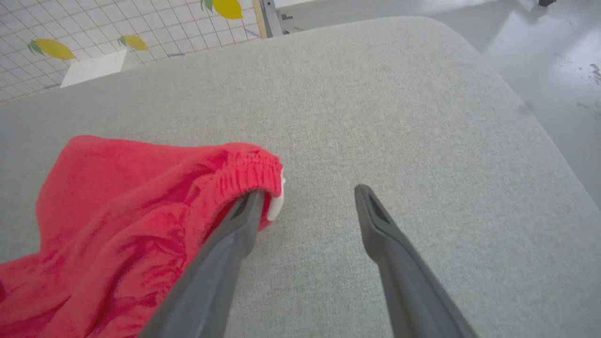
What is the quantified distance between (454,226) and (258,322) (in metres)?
0.188

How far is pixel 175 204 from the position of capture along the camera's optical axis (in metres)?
0.191

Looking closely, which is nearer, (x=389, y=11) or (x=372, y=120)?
(x=372, y=120)

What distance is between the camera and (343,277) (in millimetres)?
193

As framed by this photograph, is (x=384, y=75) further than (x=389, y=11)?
No

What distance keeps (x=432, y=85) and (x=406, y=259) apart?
28.9 cm

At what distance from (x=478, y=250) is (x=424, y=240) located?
0.152 ft

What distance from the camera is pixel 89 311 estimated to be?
0.163 meters

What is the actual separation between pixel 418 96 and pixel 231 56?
267 mm

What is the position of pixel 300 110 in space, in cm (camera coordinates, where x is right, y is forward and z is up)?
(-0.1, 27.7, 6.9)

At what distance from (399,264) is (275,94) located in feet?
0.856

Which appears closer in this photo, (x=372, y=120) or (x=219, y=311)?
(x=219, y=311)

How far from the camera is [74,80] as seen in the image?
73.2 centimetres

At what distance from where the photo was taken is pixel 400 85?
292 mm

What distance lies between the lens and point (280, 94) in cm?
29.2

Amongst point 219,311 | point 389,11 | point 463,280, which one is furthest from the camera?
point 389,11

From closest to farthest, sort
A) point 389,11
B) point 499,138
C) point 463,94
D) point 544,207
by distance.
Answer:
1. point 544,207
2. point 499,138
3. point 463,94
4. point 389,11

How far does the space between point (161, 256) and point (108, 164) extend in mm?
124

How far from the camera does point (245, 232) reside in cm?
8.4

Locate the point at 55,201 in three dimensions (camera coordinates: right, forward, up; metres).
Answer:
(-0.238, 0.213, -0.032)

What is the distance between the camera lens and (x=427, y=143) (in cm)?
25.0

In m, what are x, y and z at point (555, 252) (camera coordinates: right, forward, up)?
(0.223, 0.193, -0.075)

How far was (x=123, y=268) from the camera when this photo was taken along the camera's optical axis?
17.6cm
